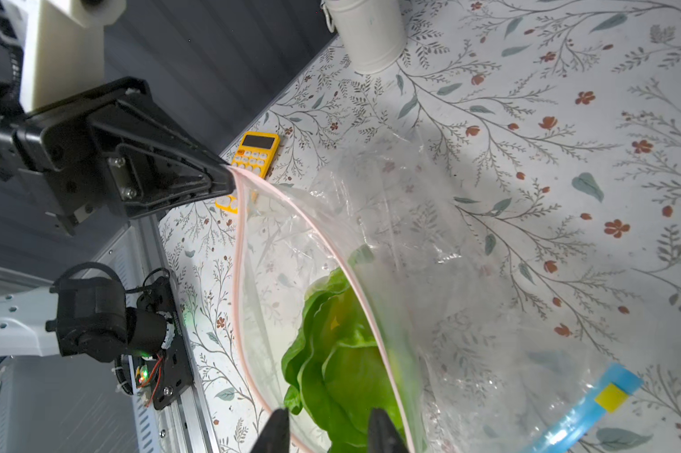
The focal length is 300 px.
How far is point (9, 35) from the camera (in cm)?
14.8
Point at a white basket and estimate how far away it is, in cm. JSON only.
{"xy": [366, 18], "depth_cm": 39.1}
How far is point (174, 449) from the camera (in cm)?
39.7
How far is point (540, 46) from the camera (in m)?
0.358
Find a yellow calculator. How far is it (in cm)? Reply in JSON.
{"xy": [260, 144], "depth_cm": 51.1}
